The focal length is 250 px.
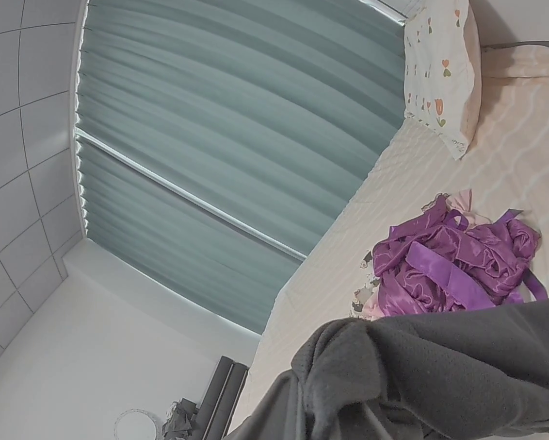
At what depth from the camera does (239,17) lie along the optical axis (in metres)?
1.312

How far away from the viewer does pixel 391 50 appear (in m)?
1.190

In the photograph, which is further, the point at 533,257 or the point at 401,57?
the point at 401,57

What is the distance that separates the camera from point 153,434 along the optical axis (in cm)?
207.3

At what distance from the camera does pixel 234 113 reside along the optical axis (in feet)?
5.439

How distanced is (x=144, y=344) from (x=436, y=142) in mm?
3341

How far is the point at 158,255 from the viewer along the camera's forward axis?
9.072 ft

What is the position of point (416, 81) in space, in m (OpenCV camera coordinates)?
(0.519, -0.531, 0.795)

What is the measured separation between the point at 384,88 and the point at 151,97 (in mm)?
1645

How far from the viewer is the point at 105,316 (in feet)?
8.829

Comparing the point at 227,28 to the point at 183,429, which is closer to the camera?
the point at 227,28

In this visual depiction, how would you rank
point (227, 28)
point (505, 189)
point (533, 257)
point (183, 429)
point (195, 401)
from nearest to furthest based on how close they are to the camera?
point (533, 257)
point (505, 189)
point (227, 28)
point (183, 429)
point (195, 401)

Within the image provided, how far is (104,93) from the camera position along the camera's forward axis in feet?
6.029

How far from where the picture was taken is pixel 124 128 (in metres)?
1.975

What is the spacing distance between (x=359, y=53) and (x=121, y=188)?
2.376 m

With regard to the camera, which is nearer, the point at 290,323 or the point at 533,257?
the point at 533,257

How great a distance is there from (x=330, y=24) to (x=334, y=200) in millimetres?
1147

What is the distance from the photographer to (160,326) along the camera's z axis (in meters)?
2.787

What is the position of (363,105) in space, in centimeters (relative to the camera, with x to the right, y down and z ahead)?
(52.3, -70.3, 140.1)

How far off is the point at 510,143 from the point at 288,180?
1.508 metres

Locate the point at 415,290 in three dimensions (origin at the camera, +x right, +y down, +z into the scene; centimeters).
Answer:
(22.5, 11.1, 35.5)

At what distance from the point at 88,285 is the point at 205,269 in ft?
5.590

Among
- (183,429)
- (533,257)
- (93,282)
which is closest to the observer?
(533,257)
